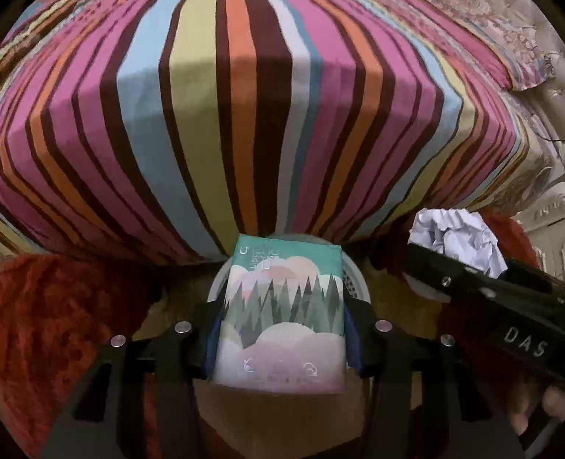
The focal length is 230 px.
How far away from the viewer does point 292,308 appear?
89 millimetres

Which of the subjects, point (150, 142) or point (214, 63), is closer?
point (214, 63)

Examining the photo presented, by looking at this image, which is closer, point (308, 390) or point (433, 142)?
point (308, 390)

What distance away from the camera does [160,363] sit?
0.184 feet

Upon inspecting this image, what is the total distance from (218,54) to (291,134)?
0.081m

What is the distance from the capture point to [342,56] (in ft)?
0.395

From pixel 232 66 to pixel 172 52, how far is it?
43mm

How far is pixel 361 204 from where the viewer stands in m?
0.280

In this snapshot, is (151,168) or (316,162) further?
(316,162)

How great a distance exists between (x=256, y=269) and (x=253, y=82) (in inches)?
4.41

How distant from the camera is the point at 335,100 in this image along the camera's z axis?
5.45 inches

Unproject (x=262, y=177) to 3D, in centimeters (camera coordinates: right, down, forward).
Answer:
(-1.8, -4.7, 19.8)

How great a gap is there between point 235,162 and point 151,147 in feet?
0.227

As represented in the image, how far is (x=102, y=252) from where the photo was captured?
242 millimetres

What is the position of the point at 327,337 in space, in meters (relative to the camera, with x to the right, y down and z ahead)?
(0.018, 0.043, 0.082)

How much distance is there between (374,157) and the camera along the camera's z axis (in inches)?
7.90

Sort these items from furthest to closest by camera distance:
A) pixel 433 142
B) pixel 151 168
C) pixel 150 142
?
pixel 433 142 → pixel 151 168 → pixel 150 142

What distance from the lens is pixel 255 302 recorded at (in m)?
0.091

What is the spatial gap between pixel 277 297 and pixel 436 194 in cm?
33.1

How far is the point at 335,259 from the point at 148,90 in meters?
0.148

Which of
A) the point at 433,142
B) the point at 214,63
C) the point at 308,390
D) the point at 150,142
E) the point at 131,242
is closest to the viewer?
the point at 308,390

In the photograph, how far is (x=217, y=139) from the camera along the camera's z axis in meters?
0.150

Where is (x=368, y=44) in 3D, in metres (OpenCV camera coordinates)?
(0.071, -0.152, 0.130)
